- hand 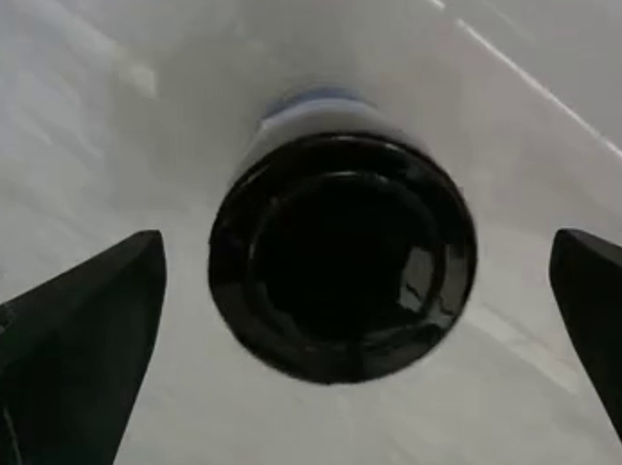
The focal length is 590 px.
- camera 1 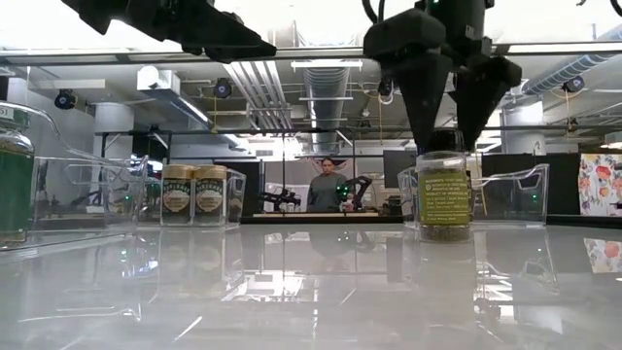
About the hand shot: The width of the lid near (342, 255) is 1.7 in.
